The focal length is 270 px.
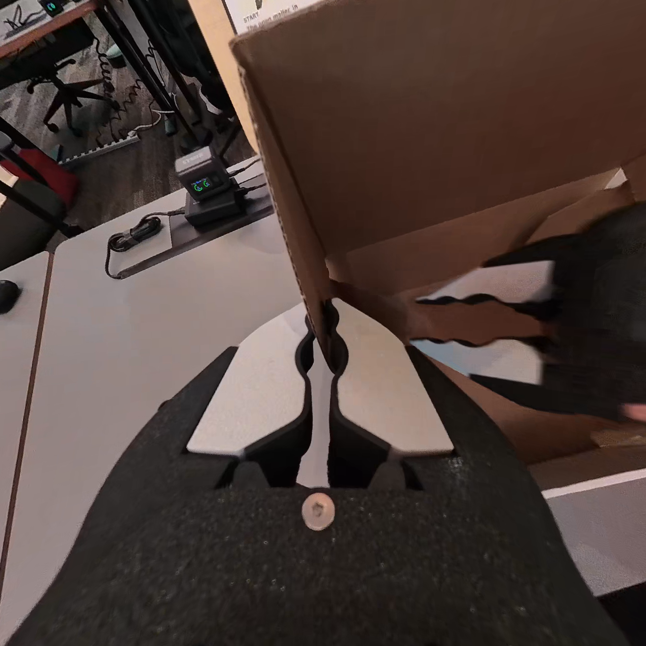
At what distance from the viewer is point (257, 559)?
0.04 meters

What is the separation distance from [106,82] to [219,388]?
374.2cm

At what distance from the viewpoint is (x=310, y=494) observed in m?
0.05

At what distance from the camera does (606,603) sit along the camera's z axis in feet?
0.74

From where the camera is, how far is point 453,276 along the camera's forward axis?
13.94 inches

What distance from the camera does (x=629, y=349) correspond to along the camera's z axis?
0.11m

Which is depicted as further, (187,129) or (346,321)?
(187,129)

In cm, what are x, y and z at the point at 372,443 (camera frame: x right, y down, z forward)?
(1.2, 2.9, 6.5)

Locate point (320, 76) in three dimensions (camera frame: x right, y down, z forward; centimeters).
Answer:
(-0.1, -9.2, 10.2)

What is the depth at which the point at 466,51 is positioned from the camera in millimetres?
109

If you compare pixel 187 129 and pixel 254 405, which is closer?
pixel 254 405

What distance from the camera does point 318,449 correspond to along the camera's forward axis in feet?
1.05

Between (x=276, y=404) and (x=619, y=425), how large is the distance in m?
0.36

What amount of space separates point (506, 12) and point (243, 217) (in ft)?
1.53

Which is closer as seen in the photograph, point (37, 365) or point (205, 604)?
point (205, 604)

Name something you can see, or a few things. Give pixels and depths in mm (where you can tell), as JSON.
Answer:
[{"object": "pale grey table", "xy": [146, 335], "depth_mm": 445}, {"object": "black charger", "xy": [209, 195], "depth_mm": 496}, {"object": "coiled cable", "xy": [134, 234]}, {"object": "raised cardboard lid", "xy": [437, 140], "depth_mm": 153}]

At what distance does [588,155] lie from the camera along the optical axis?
0.22 metres

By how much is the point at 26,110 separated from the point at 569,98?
4.61 m
